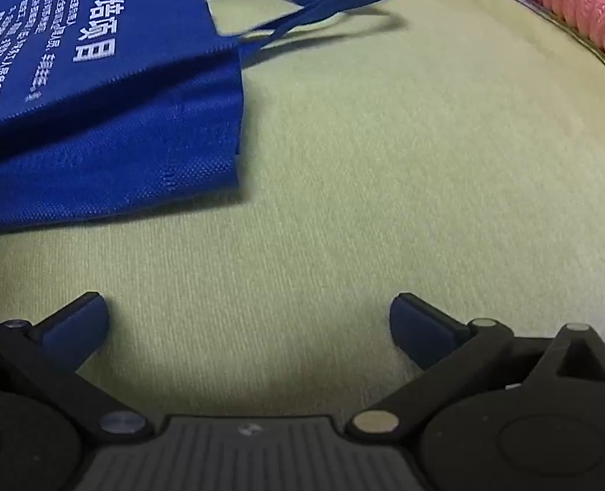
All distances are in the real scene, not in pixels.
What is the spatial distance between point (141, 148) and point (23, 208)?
0.193ft

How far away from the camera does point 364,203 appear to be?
0.17 metres

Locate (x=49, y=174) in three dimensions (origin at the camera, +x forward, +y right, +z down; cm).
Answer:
(16.0, -10.7, -2.8)

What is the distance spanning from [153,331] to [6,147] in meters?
0.11

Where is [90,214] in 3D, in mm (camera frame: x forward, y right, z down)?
(161, -86, -11)

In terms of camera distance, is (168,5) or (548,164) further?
(168,5)

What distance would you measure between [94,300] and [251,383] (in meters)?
0.05

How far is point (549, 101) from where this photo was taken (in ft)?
0.76

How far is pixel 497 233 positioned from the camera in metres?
0.17

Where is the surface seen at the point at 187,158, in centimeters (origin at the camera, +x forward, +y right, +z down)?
(16.5, -4.5, -3.4)

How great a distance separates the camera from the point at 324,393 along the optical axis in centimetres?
12.7

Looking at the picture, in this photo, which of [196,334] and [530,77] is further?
[530,77]

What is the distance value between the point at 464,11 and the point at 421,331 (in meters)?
0.32

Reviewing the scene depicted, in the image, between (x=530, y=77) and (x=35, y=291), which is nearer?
(x=35, y=291)

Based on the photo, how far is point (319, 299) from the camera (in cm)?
14.6

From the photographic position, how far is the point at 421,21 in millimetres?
288

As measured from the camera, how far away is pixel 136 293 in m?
0.14

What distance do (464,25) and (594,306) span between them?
24.4 cm

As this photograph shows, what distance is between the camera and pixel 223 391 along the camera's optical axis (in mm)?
126

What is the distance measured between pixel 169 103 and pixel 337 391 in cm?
13.1

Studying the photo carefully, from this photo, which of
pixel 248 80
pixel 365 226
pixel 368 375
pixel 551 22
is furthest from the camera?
pixel 551 22

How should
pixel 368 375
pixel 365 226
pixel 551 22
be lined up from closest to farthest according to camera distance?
pixel 368 375
pixel 365 226
pixel 551 22

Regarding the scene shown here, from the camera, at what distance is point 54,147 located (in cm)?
16.2
